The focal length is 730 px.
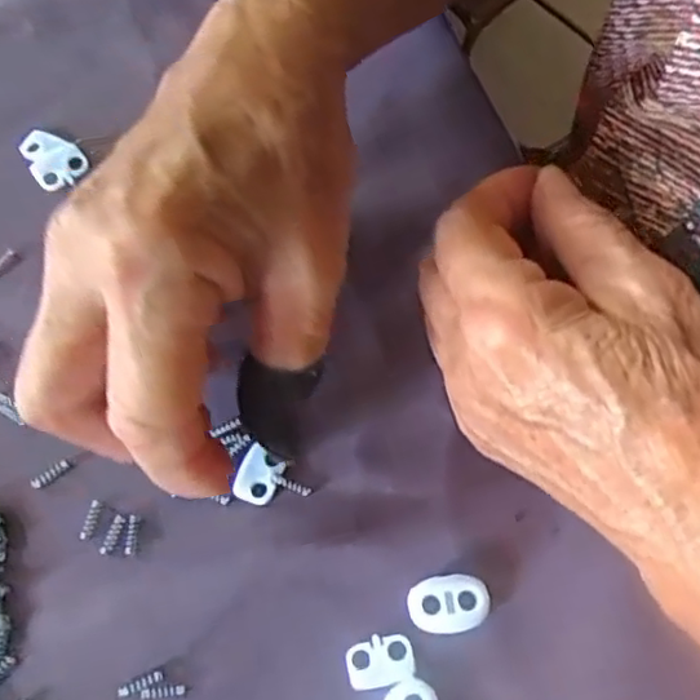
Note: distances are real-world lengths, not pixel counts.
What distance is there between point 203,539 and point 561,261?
0.430 feet

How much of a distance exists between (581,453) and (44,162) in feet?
0.685

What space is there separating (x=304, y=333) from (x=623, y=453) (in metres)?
0.083

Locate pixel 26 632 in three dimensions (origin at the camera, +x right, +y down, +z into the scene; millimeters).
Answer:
(-91, 79, 209)

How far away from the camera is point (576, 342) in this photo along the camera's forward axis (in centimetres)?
17.1

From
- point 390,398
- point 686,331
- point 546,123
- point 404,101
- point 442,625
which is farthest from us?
point 546,123

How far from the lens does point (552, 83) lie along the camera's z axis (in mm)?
883

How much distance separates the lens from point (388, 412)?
236mm

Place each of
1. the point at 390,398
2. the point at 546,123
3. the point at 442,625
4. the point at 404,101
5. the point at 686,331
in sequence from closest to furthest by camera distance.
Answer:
the point at 686,331 < the point at 442,625 < the point at 390,398 < the point at 404,101 < the point at 546,123

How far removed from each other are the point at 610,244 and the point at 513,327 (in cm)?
4.2

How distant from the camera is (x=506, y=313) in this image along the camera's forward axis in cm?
17.7

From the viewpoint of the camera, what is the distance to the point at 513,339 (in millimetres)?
174

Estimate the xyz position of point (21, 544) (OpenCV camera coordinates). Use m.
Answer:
(-0.097, 0.057, 0.219)

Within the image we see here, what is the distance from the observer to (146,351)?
16.4cm

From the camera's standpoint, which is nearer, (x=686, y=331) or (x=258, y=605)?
(x=686, y=331)

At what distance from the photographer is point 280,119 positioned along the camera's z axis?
17.2cm

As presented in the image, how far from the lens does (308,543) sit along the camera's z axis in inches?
8.42

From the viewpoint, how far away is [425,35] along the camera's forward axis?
0.902ft

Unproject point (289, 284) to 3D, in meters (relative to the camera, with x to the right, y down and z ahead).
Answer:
(-0.015, -0.016, 0.183)

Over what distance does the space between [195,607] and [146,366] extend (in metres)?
0.082

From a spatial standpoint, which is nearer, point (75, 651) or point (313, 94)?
point (313, 94)

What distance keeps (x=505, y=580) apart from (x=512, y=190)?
0.377 feet

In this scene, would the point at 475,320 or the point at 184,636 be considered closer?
the point at 475,320
